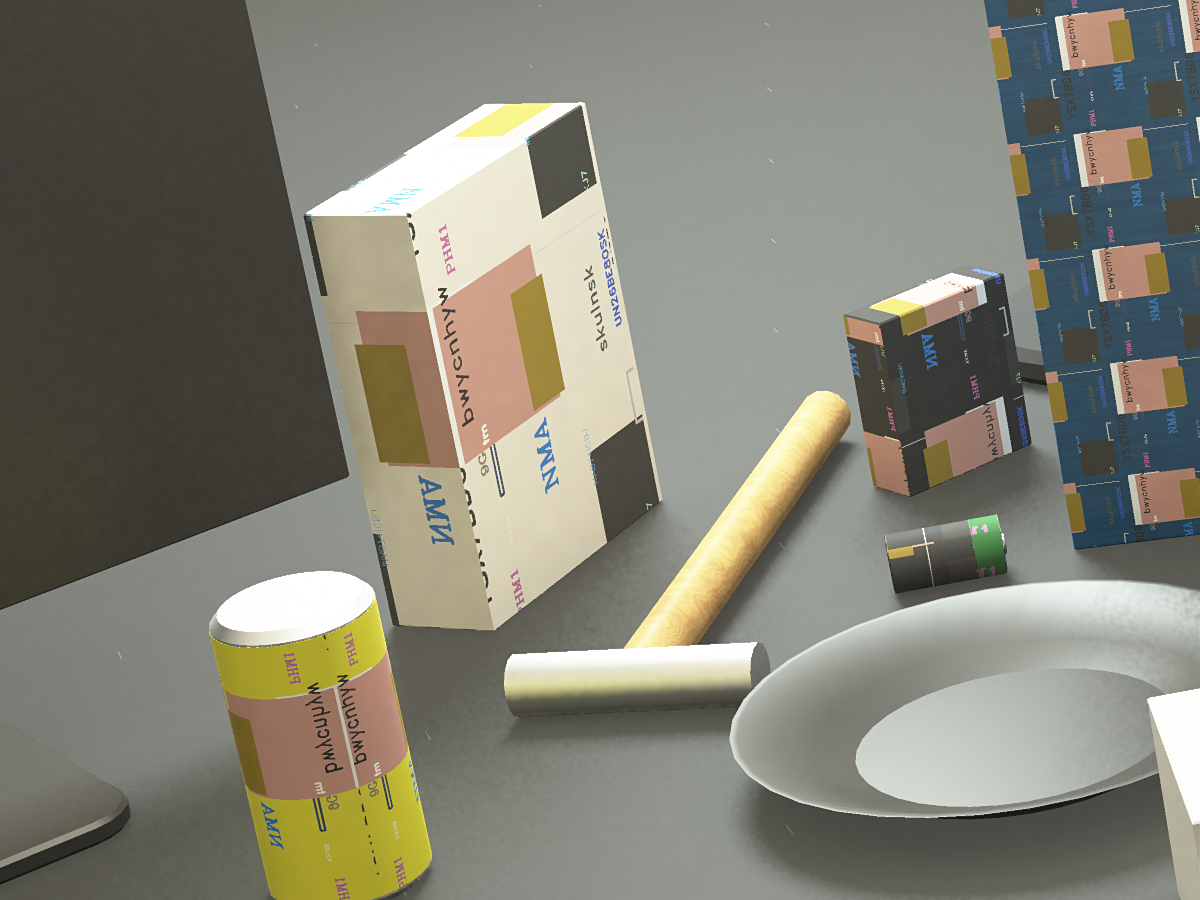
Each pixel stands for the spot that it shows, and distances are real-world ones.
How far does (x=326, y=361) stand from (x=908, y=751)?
0.708 metres

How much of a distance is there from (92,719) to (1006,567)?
411 mm

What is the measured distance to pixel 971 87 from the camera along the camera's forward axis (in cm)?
275.8

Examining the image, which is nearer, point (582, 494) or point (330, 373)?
point (582, 494)

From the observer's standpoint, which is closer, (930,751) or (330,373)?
(930,751)

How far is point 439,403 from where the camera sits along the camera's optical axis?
6.710 ft

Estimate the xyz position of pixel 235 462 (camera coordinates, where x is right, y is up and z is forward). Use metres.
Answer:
(-0.159, -0.005, 2.027)

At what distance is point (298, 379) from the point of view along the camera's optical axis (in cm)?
203.5

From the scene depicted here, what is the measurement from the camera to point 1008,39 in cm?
196.2

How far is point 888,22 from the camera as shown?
293.1 centimetres

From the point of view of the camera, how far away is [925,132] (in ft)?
8.819

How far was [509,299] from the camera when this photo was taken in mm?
2083

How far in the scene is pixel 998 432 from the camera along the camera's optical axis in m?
2.162

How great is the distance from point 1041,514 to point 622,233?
57.6 cm

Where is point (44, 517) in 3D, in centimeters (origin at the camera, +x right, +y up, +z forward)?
(-23.7, -2.9, 198.4)

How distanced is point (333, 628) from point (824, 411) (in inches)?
18.51

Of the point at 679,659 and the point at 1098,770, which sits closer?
the point at 1098,770
